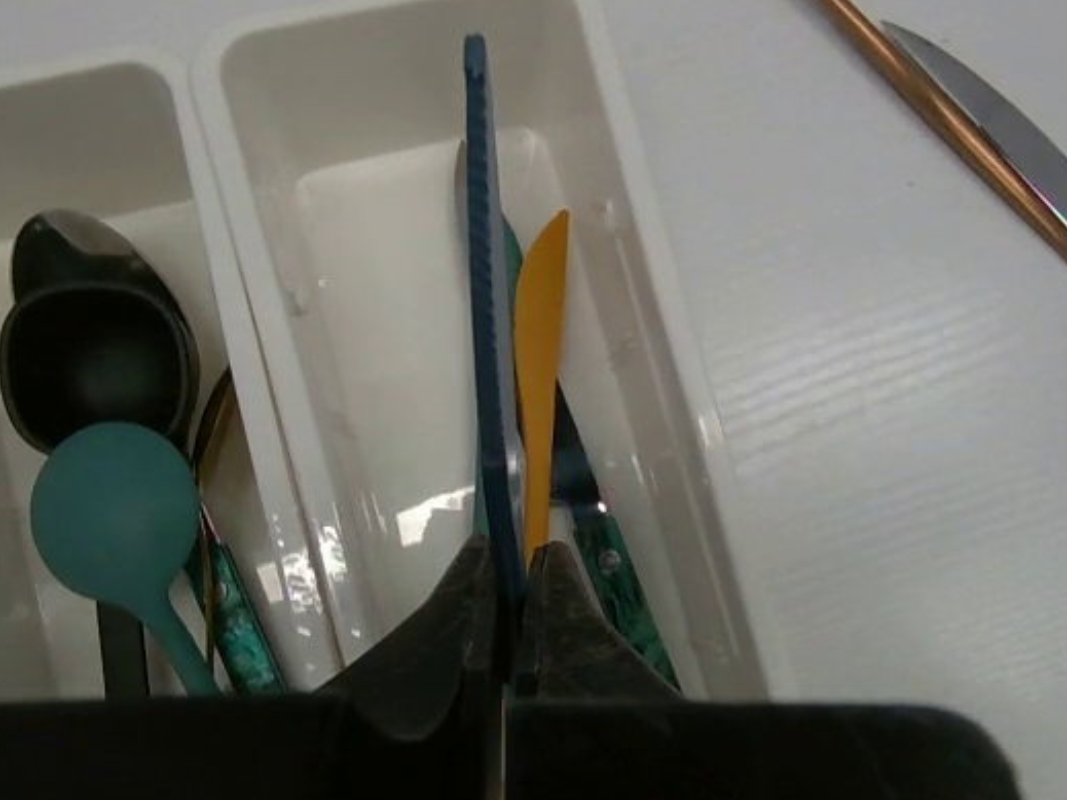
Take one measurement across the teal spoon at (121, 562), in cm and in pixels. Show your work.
Real size ≈ 3.1 cm
Opposite edges: (51, 570), (188, 556)
Apparent size = sqrt((188 - 51)^2 + (570 - 556)^2) = 138 px
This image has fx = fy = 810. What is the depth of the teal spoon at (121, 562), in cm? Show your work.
Depth = focal length * real size / apparent size = 810 * 3.1 / 138 = 18.2 cm
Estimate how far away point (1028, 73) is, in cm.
26.8
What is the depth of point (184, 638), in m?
0.200
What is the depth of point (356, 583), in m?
0.176
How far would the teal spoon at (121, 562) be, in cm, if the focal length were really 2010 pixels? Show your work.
Depth = focal length * real size / apparent size = 2010 * 3.1 / 138 = 45.2 cm
